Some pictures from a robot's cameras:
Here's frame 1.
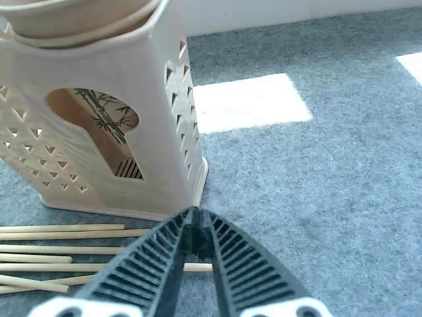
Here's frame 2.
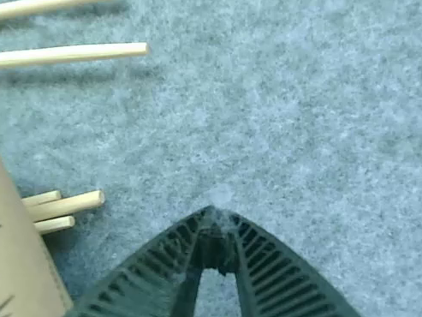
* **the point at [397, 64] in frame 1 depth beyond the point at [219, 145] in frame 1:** 6 centimeters.
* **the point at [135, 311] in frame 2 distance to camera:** 9 centimeters.
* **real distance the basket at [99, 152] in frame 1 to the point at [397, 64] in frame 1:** 35 centimeters.
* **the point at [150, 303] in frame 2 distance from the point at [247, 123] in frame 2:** 8 centimeters.
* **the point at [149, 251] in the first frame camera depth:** 10 centimeters.
